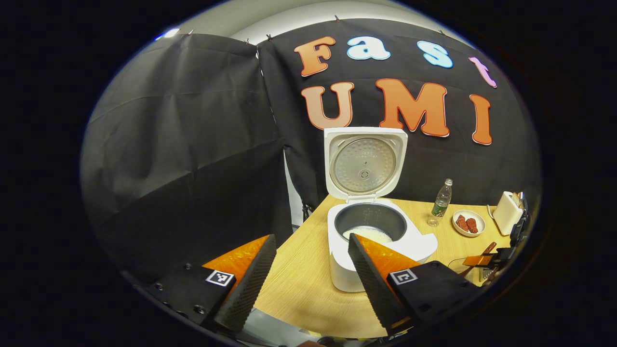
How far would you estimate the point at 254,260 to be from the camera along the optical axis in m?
0.09

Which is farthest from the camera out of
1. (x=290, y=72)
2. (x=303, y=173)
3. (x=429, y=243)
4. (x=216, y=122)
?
(x=303, y=173)

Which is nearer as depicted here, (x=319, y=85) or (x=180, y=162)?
(x=180, y=162)

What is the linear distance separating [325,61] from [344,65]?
0.12 metres

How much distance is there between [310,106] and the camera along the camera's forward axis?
827mm

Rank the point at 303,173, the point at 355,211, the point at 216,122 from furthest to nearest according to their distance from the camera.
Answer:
1. the point at 303,173
2. the point at 216,122
3. the point at 355,211

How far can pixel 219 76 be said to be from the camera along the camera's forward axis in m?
0.54

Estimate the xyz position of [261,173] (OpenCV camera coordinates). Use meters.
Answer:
(-0.290, -0.037, 0.893)

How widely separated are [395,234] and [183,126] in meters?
0.87

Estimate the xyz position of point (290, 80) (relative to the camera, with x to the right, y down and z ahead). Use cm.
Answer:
(-11.9, -71.6, 80.3)

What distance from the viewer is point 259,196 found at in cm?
91.0

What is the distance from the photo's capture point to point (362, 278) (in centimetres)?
9.1

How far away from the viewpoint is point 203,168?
0.53m

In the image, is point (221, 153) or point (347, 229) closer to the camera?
point (347, 229)

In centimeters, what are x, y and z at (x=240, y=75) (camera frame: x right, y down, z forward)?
(-41.5, -70.5, 66.0)

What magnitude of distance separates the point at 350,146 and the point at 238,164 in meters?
0.56

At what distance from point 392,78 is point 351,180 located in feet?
1.93

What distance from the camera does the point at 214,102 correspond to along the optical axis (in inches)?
21.49

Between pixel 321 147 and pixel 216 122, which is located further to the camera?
pixel 321 147

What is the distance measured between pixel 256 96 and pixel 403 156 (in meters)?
0.90

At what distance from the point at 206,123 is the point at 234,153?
22.6cm

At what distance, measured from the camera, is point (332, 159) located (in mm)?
420

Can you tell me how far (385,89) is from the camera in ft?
1.77
